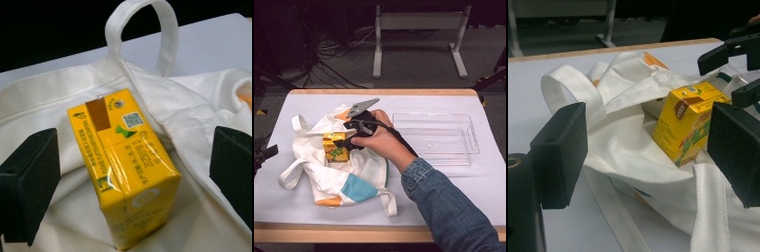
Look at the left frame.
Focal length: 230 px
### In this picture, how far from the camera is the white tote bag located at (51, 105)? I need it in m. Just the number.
0.206

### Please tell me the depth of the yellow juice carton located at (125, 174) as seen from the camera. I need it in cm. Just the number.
10.6

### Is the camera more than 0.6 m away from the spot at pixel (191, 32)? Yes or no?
No

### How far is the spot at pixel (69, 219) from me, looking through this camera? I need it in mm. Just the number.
195

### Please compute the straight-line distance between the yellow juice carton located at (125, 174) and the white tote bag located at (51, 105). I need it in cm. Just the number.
12.7

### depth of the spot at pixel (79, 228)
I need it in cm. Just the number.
19.0

